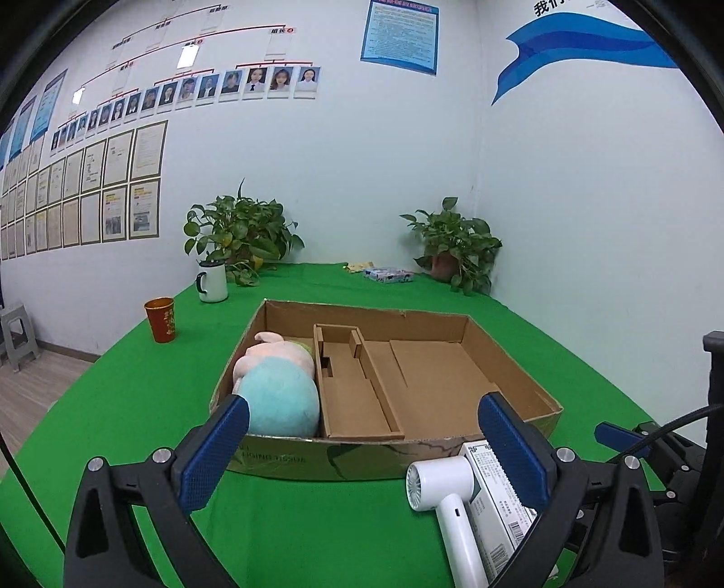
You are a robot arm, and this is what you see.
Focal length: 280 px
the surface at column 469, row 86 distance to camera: 108.8 cm
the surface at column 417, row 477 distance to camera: 25.1 cm
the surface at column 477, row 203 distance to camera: 123.7 cm
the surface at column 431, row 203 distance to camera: 132.8 cm
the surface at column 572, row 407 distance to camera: 43.1 cm
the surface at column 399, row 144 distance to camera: 120.2 cm
